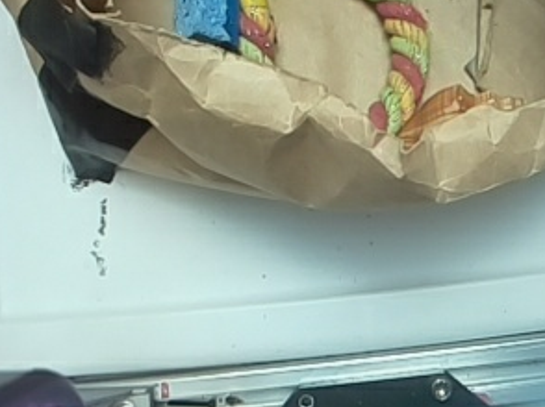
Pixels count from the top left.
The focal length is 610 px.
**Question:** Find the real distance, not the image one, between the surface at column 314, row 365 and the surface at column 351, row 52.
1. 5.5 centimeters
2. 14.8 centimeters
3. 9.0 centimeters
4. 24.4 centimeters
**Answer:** 2. 14.8 centimeters

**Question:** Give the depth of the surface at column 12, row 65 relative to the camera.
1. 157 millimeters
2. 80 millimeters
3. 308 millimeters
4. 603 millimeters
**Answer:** 3. 308 millimeters

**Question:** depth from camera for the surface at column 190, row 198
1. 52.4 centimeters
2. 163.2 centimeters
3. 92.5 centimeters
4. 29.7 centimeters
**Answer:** 4. 29.7 centimeters

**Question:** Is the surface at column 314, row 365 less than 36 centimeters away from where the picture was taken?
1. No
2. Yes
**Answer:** 2. Yes

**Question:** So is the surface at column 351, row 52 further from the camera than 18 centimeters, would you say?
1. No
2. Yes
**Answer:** 2. Yes

